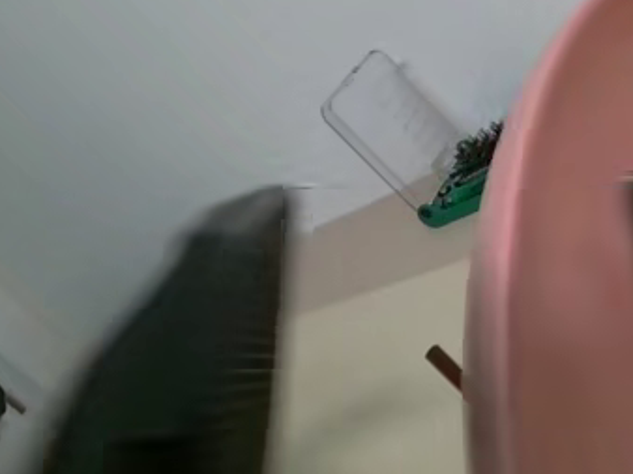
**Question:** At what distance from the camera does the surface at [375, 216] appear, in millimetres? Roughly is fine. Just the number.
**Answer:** 865

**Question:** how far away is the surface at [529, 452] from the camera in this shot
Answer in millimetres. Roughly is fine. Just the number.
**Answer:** 89

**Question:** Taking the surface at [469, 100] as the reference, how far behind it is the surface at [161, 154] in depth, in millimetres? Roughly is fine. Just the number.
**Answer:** 338

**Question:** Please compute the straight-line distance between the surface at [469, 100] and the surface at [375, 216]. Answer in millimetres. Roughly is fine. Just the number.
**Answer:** 195

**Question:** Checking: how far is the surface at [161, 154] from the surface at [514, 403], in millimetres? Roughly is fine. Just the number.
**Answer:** 1025

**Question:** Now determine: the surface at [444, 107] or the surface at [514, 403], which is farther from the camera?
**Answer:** surface at [444, 107]

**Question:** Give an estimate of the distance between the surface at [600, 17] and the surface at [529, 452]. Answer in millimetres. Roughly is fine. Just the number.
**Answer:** 76

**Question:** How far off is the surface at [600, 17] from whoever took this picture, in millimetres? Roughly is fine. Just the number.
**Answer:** 122

